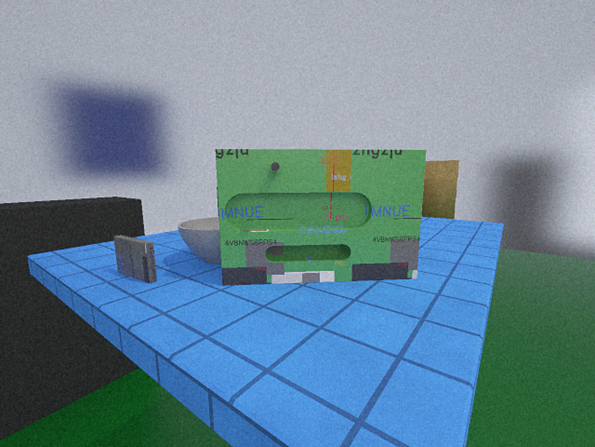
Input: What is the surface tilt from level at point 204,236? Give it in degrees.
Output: 77
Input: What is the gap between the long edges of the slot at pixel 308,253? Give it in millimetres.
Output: 18
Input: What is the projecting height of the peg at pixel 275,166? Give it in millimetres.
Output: 17
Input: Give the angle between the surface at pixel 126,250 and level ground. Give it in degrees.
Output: 90
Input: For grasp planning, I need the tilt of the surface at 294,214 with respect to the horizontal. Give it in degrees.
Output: 90
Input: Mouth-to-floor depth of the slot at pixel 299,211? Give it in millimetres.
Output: 10
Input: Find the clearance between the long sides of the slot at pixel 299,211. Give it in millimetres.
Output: 39
